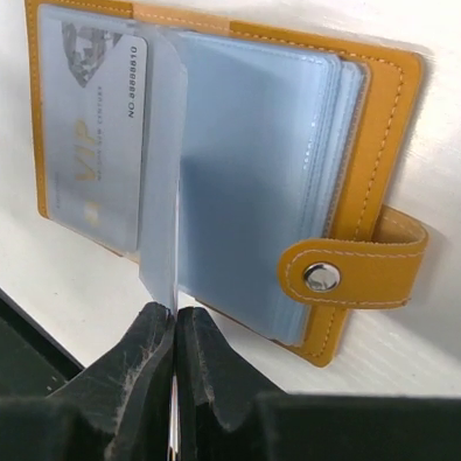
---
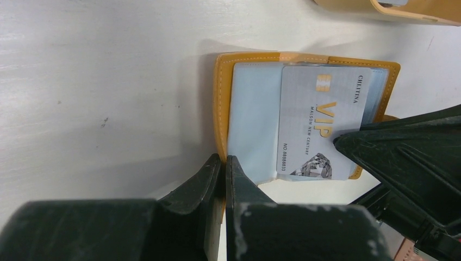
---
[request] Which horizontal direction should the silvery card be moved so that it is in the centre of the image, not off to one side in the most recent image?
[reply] Left.
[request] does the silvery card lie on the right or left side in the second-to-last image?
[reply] Left.
